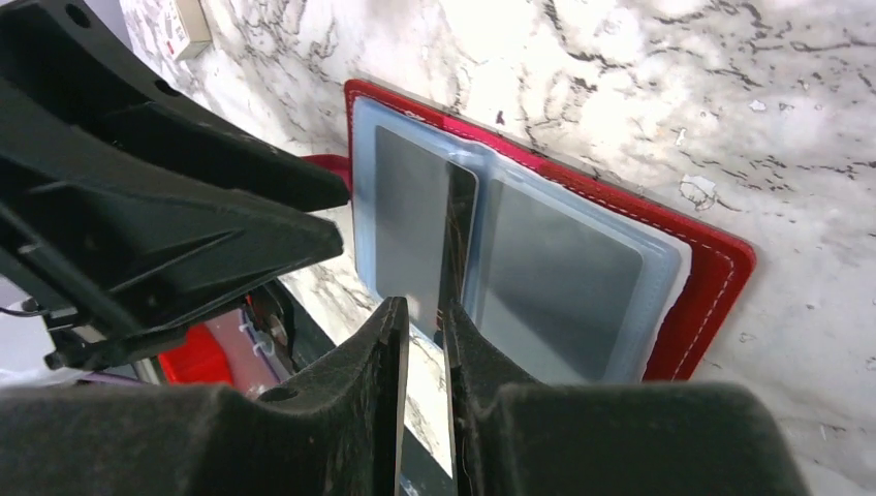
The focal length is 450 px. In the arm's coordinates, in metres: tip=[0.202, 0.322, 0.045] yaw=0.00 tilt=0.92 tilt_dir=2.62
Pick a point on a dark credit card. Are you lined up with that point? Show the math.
Dark credit card: pixel (456, 238)
Going straight down, the gripper lands at: (473, 284)
Gap right in the image: about -0.009 m
Gap up in the image: about 0.015 m
Image right, in the arm's axes = (cos(yaw), sin(yaw)) = (cos(0.00), sin(0.00)) = (1.000, 0.000)
Image up, in the arm's axes = (-sin(yaw), cos(yaw)) = (0.000, 1.000)
Move = gap right * image right + gap up * image up = -0.009 * (1.000, 0.000) + 0.015 * (0.000, 1.000) = (-0.009, 0.015) m
Goal = tip + move = (0.202, 0.322) + (-0.009, 0.015) = (0.193, 0.337) m
Distance to move = sqrt((-0.009)^2 + 0.015^2) = 0.017 m
Lined up (within 0.02 m)? 0.017 < 0.02, so yes
